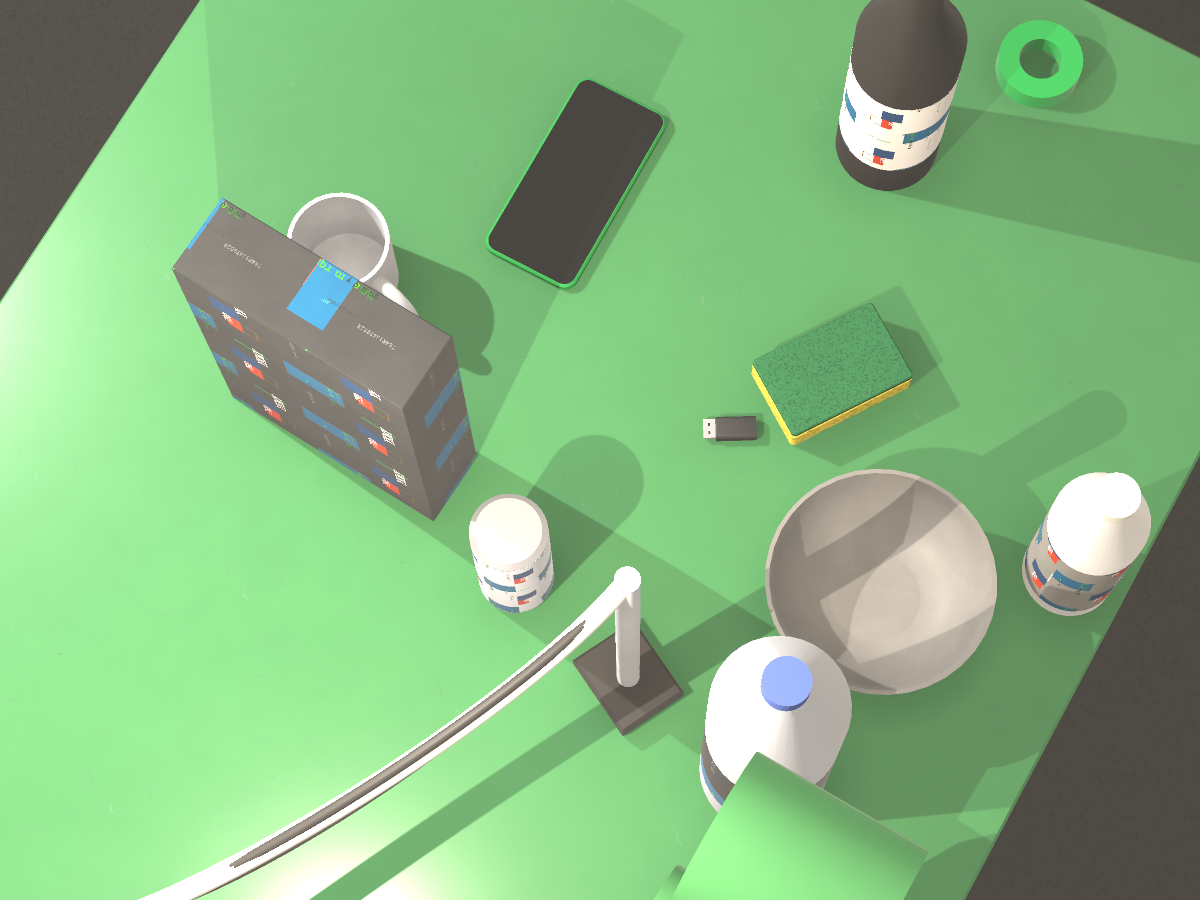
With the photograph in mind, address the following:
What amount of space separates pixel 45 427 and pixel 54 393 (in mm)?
26

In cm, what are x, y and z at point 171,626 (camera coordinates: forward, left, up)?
(193.1, 30.3, -12.5)

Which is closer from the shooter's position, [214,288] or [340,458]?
[214,288]

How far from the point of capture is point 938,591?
1925 mm

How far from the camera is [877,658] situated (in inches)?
75.28

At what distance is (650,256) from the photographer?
2004mm

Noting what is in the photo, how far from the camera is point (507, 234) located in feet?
6.57

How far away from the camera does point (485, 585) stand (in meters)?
1.88

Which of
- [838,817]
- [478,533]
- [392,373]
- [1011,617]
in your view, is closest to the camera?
[838,817]

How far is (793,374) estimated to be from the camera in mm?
1948

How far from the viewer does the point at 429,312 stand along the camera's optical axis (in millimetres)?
1994

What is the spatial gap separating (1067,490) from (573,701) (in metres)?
0.38

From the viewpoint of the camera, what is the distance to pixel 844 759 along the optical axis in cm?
190.0

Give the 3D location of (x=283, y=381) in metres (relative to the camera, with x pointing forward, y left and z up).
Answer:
(1.821, 0.211, 0.046)

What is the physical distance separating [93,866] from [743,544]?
506 millimetres

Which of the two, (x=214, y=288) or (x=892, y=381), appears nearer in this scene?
(x=214, y=288)

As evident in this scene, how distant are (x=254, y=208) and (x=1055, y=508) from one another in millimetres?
635
